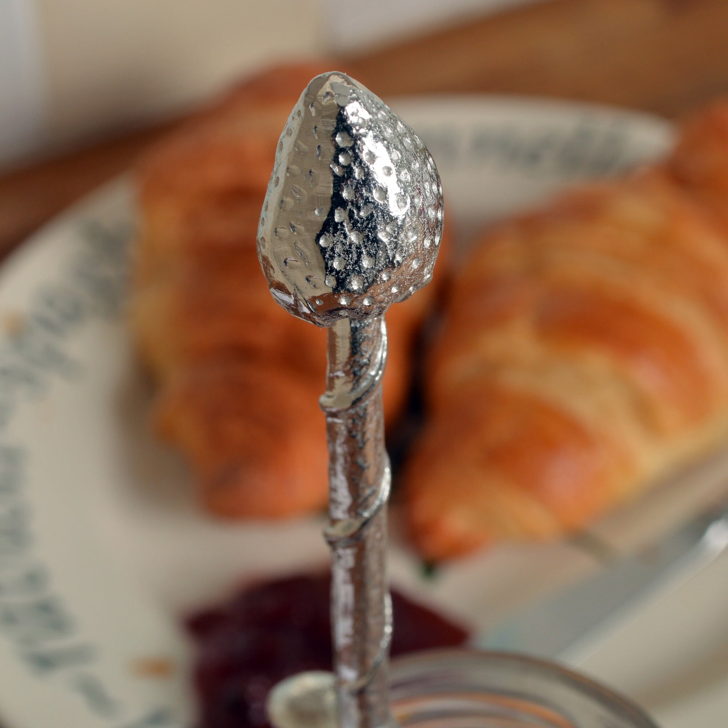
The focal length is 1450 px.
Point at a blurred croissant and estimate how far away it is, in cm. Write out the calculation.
Position in the image: (236, 314)
Opposite edges: (207, 110), (269, 514)
Apparent size = √((269 - 207)² + (514 - 110)²) = 409 px
Real size ≈ 10.5 cm
Distance from the camera = focal length × real size / apparent size = 1450 × 10.5 / 409 = 37.2 cm
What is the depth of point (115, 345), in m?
0.399
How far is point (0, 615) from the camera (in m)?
0.311
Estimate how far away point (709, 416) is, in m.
0.357
